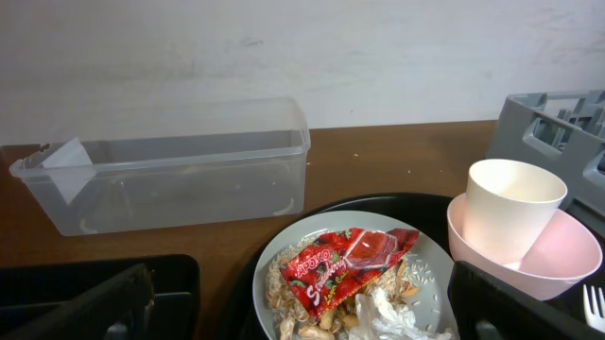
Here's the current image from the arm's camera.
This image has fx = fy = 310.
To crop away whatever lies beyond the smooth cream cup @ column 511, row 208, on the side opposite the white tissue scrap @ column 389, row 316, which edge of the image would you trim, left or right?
Right.

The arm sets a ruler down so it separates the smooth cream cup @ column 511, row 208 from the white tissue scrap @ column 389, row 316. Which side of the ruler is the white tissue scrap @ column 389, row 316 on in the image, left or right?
Left.

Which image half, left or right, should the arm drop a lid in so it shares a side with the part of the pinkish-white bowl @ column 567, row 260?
Right.

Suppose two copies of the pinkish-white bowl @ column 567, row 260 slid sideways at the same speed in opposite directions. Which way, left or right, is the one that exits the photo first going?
Right.

